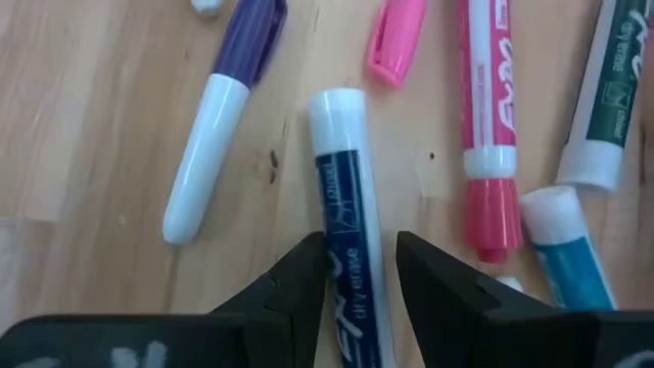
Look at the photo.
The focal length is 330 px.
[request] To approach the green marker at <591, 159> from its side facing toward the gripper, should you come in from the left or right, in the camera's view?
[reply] Left.
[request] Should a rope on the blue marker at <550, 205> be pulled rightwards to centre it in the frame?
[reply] No.
